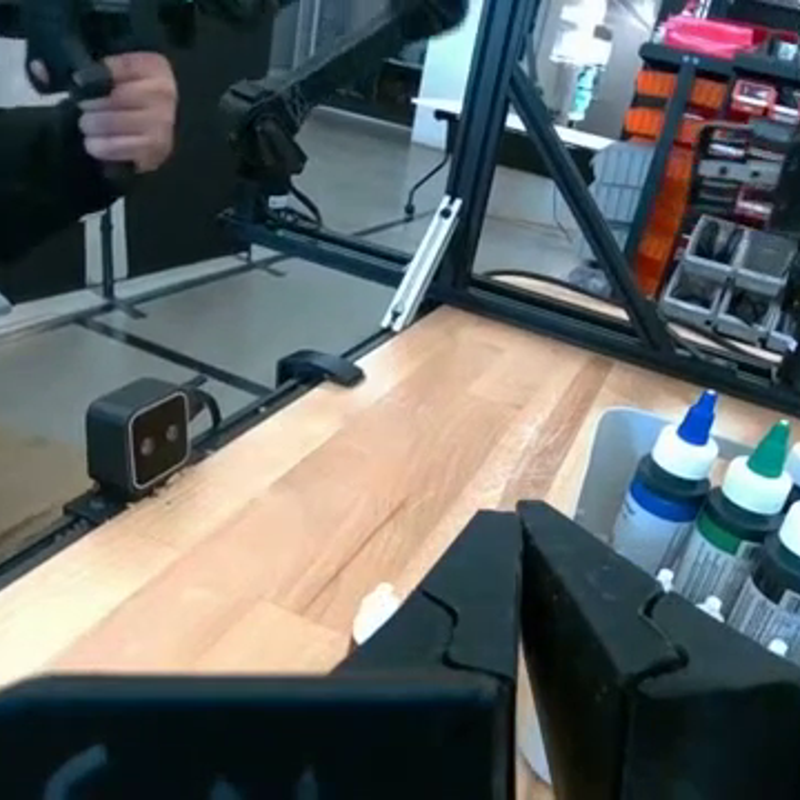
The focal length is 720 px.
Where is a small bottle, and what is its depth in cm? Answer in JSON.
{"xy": [667, 492], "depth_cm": 33.5}
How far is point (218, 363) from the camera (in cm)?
225.3
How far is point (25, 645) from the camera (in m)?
0.280
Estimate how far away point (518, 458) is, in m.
0.488
